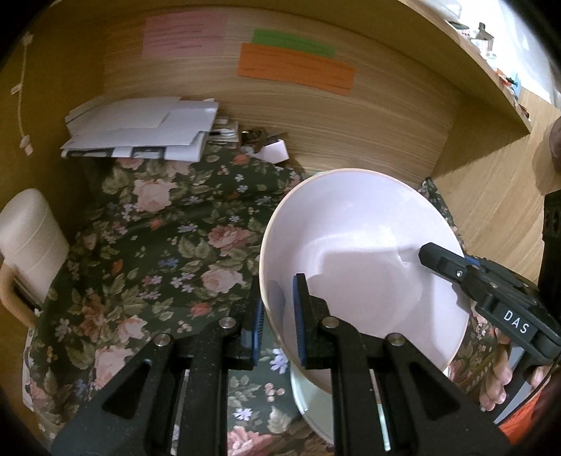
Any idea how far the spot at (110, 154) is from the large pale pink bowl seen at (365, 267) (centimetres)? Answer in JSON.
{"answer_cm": 29.1}
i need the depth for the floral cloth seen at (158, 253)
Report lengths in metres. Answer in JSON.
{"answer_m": 0.246}
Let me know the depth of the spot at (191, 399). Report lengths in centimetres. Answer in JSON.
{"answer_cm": 4.0}
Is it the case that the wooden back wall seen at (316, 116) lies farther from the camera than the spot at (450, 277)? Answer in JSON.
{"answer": true}
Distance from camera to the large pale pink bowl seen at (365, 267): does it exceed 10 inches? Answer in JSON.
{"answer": false}
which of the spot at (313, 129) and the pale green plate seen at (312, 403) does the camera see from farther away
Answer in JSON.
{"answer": "spot at (313, 129)"}
